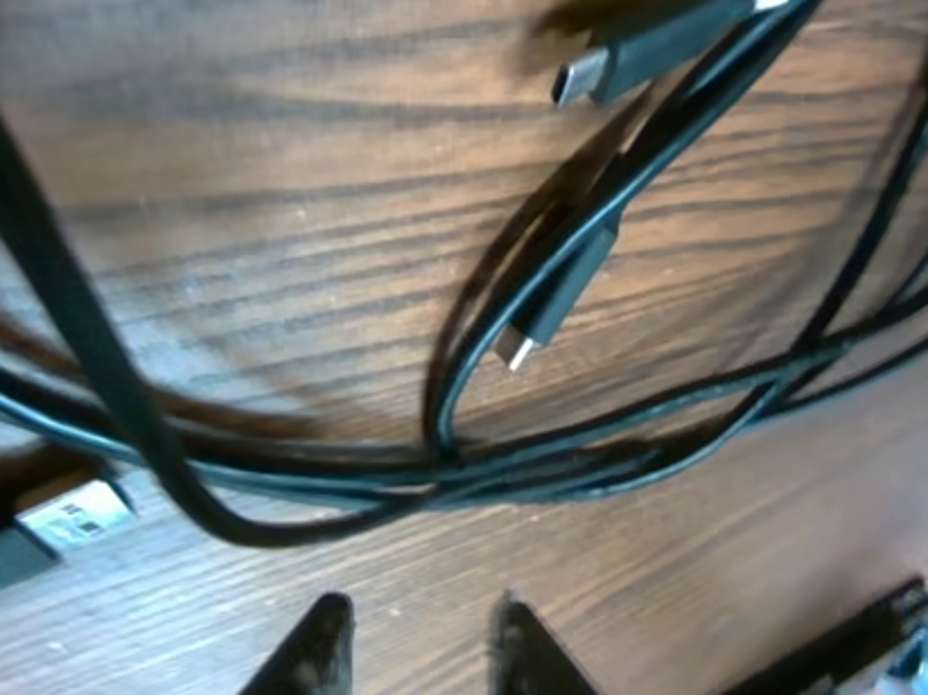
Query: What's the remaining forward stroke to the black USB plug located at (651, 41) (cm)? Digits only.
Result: 5
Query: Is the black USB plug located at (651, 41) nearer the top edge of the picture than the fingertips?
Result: yes
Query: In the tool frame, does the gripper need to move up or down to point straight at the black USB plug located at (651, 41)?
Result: up
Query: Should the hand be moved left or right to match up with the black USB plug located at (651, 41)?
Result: right
